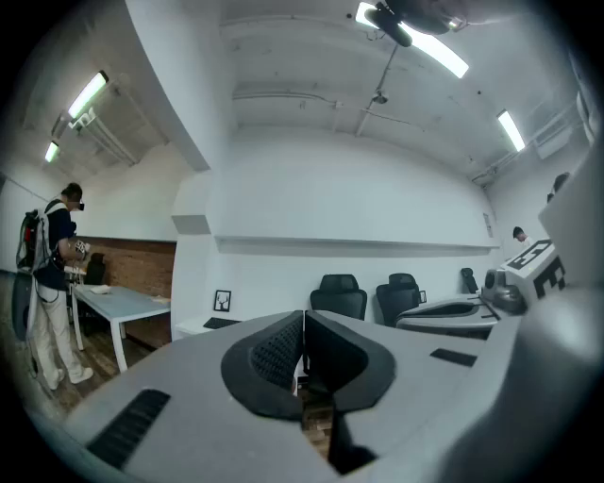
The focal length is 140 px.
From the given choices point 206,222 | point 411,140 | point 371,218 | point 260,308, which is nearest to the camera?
point 206,222

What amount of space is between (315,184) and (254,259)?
39.39 inches

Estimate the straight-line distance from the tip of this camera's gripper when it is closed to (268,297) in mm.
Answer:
1308

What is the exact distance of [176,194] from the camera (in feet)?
4.263

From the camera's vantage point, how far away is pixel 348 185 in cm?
146.7

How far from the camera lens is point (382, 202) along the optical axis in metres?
1.455

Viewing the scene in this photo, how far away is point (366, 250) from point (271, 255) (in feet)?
3.346

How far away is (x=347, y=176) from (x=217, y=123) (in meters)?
1.541

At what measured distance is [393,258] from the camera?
1.483m

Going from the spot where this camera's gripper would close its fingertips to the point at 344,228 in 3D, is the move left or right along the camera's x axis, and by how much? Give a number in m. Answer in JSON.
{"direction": "right", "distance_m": 0.403}

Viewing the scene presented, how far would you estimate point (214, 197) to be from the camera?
47.77 inches

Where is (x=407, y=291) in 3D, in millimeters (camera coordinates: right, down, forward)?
(1069, 525, 1208)

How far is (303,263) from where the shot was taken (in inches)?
54.74

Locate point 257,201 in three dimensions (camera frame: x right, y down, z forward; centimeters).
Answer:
(-44.1, -38.5, 133.1)

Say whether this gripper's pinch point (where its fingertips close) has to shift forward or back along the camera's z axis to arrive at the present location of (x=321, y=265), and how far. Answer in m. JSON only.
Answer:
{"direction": "forward", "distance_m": 1.289}

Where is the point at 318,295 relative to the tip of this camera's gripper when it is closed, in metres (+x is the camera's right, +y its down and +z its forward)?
(0.140, 0.449, 1.125)

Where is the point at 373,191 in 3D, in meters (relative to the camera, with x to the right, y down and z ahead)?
(0.814, -0.570, 1.482)

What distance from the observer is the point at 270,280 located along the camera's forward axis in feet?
4.336

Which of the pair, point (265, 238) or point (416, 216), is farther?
point (416, 216)

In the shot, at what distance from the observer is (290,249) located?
141.6cm

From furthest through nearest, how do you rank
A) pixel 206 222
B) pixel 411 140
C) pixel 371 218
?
pixel 411 140, pixel 371 218, pixel 206 222

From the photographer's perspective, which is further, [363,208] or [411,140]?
[411,140]

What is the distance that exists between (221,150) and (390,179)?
6.728ft

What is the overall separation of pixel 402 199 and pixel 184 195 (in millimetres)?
2395

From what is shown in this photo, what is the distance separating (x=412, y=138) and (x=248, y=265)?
2.869 metres

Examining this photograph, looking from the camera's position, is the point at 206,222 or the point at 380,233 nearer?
the point at 206,222

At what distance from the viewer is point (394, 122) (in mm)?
1394
